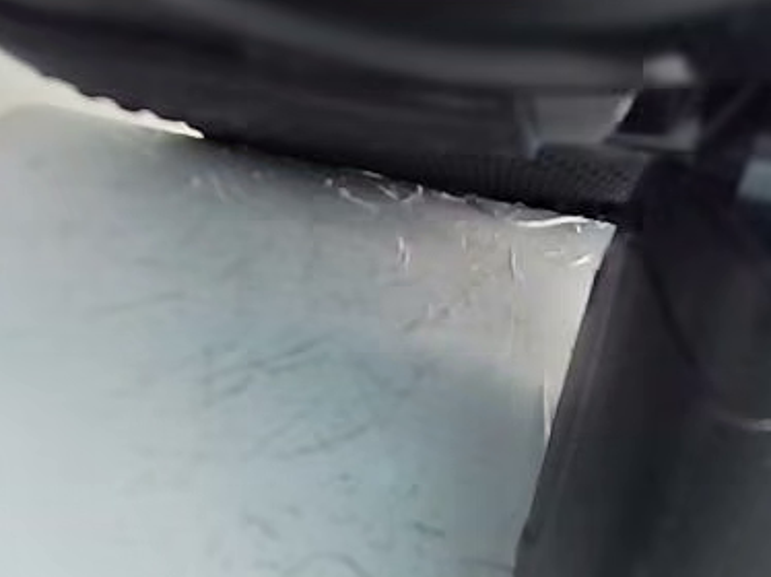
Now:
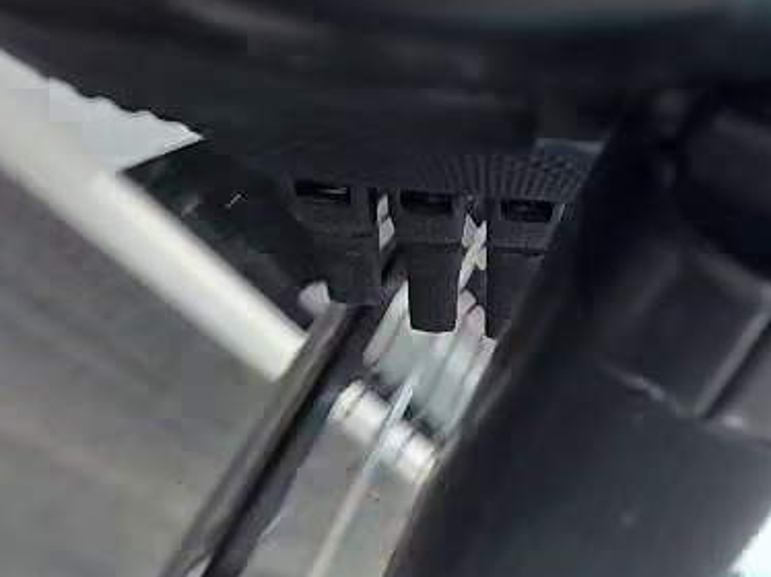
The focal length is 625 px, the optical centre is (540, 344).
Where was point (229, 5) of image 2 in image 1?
on the gripper
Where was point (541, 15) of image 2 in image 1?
on the gripper
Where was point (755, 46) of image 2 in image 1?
on the gripper
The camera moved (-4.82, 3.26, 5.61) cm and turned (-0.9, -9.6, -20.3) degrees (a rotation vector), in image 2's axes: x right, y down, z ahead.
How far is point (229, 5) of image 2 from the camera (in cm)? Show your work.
Same point in image 1: it moves with the camera, so can't triangulate
Depth ≈ 4.5 cm
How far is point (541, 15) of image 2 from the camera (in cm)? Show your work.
Same point in image 1: it moves with the camera, so can't triangulate
Depth ≈ 4.5 cm
